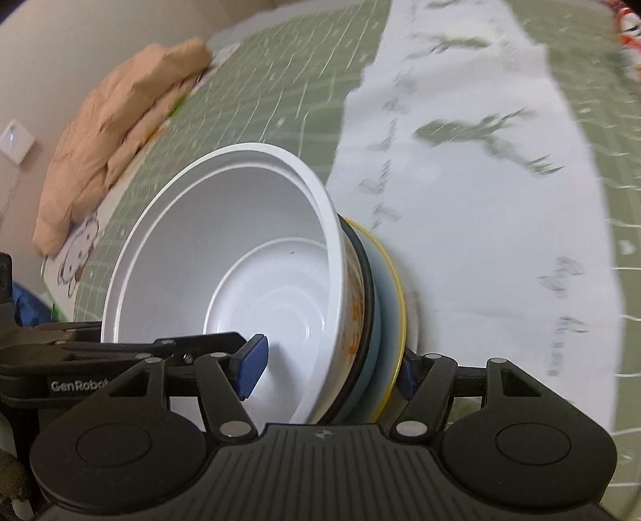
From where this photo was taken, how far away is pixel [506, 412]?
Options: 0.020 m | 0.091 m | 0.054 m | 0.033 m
0.054 m
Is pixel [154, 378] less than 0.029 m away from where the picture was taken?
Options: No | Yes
No
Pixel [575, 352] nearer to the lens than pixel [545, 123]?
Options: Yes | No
Yes
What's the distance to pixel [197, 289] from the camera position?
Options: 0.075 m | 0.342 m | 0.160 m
0.160 m
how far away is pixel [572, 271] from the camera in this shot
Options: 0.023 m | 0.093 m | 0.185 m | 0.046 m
0.185 m
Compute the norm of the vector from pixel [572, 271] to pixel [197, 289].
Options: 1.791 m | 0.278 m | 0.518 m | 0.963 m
0.278 m
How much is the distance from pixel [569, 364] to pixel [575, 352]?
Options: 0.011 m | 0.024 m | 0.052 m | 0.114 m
0.011 m
